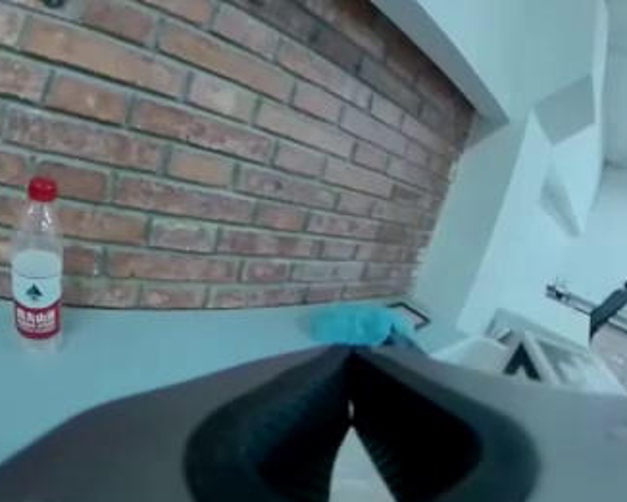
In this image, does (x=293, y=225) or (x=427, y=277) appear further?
(x=427, y=277)

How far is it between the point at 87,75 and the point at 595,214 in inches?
235.23

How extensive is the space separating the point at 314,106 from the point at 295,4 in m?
0.19

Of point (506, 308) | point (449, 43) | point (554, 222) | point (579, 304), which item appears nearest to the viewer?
point (449, 43)

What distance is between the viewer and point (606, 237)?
3394 mm

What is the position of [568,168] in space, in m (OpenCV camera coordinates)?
(1.639, -0.480, 1.405)

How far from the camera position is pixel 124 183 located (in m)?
0.39

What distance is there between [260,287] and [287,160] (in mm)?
270

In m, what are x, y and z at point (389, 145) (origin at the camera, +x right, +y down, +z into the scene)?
(0.185, -0.258, 0.659)

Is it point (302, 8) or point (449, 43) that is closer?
point (302, 8)

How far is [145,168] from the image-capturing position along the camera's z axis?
0.40 meters

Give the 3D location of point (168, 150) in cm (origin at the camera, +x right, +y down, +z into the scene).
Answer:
(-22.5, -14.6, 40.6)

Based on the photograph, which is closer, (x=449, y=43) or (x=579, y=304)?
(x=449, y=43)

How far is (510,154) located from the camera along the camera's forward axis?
0.74 m

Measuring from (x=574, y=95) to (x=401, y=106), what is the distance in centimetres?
61.1

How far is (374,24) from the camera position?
48.6 centimetres

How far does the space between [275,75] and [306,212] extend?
0.910 feet

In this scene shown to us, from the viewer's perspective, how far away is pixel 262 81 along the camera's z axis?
0.43 m

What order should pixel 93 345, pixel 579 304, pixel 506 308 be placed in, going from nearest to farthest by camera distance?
pixel 93 345 < pixel 506 308 < pixel 579 304

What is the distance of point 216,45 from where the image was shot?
368 mm

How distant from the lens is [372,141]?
2.046 feet

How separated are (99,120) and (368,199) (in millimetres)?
568

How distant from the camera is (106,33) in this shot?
283mm
